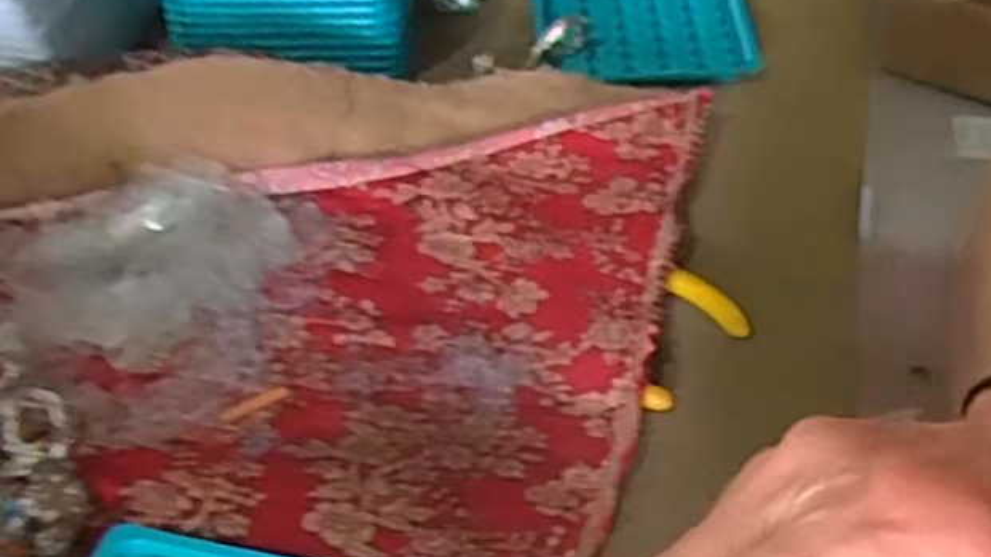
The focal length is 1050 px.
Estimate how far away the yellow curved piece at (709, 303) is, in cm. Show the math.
Opposite edges: (669, 274), (752, 334)
Actual size ≈ 3.6 cm
Apparent size = sqrt((752 - 669)^2 + (334 - 274)^2) = 102 px
Distance from the camera = focal length * actual size / apparent size = 1050 * 3.6 / 102 = 37.1 cm
